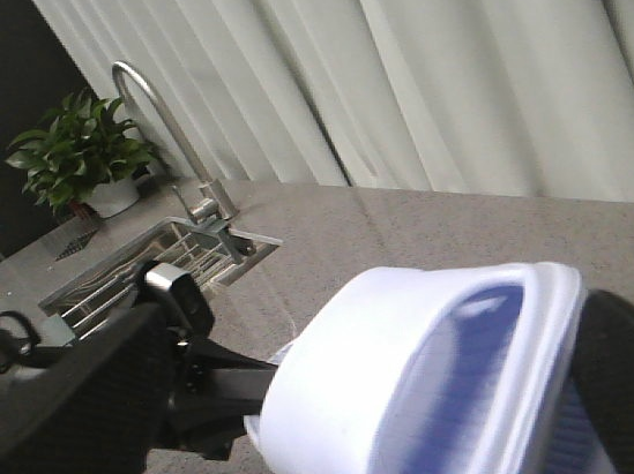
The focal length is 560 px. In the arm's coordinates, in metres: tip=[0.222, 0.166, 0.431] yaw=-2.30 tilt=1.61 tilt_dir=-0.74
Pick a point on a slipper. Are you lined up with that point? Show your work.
Slipper: pixel (347, 404)
Where the gripper would land if lowered straight down: (416, 419)
Error right in the picture ≈ -0.016 m
Error up in the picture ≈ 0.012 m
Picture right, in the arm's axes = (cos(yaw), sin(yaw)) = (cos(-2.30), sin(-2.30)) = (-0.666, -0.746)
Picture up, in the arm's axes = (-sin(yaw), cos(yaw)) = (0.746, -0.666)
Move = error right · picture right + error up · picture up = -0.016 · (-0.666, -0.746) + 0.012 · (0.746, -0.666) = (0.020, 0.004) m
Goal = tip + move = (0.222, 0.166) + (0.020, 0.004) = (0.242, 0.170) m
Length of the move = √(0.020² + 0.004²) = 0.02040 m
Lined up (within 0.02 m)? 0.02040 ≥ 0.02, so no
